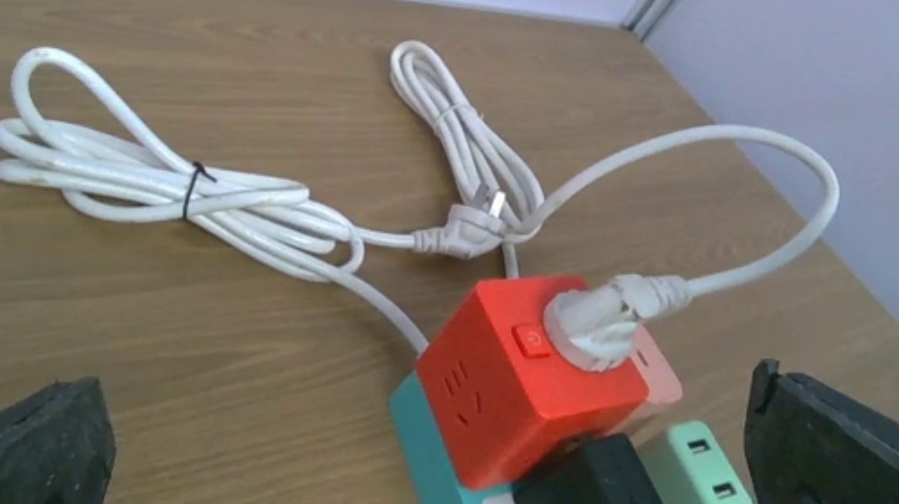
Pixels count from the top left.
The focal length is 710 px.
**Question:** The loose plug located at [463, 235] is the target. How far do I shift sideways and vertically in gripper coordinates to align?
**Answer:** right by 2.1 centimetres, down by 13.1 centimetres

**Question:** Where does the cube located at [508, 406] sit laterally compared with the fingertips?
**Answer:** right by 2.9 centimetres

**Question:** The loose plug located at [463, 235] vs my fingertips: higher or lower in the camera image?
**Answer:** higher

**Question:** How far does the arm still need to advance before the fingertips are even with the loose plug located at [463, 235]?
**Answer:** approx. 26.9 centimetres

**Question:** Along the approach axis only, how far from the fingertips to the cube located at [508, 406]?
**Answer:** approx. 11.9 centimetres

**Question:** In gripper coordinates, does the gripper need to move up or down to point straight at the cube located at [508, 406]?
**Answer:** down

